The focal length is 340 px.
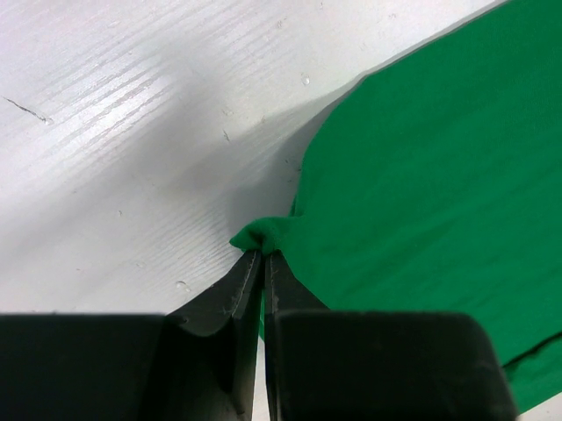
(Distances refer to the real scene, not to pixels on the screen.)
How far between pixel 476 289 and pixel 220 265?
0.195 metres

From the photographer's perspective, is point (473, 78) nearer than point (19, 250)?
No

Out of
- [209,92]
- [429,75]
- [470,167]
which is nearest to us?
[209,92]

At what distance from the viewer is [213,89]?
0.169 m

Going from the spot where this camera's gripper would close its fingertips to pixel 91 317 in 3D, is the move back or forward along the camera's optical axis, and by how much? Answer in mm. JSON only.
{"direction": "back", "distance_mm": 115}

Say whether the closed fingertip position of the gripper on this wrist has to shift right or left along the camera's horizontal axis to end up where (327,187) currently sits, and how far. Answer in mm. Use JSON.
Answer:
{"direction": "right", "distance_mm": 35}

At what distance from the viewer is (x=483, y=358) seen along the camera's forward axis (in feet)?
0.107

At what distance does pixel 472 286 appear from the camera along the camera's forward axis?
0.842ft

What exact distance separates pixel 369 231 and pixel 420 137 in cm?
6.4

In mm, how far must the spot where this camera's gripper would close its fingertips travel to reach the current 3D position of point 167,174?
71

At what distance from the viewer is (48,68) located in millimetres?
150

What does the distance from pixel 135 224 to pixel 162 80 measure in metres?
0.076

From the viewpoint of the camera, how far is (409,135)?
7.90 inches

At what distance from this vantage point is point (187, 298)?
20.8 centimetres

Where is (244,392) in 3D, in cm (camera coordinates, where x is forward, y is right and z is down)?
(7.4, -0.7, 3.8)

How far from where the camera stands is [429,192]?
8.58 inches

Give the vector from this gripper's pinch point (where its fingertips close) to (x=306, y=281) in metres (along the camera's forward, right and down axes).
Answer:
(0.072, 0.024, 0.025)

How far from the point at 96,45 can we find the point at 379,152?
15.4 cm

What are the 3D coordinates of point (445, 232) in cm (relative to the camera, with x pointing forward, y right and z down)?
(23.3, 11.5, 1.1)

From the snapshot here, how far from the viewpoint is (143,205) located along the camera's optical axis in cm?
18.1

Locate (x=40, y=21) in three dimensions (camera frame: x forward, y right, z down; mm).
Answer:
(144, -100, -83)

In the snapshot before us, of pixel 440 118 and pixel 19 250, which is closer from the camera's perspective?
pixel 19 250

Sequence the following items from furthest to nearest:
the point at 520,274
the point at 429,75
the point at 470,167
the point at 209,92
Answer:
the point at 520,274, the point at 470,167, the point at 429,75, the point at 209,92

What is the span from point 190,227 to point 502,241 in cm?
22.1

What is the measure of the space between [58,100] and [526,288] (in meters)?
0.341

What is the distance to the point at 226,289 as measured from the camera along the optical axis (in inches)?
3.76

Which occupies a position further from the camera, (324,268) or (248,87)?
(324,268)
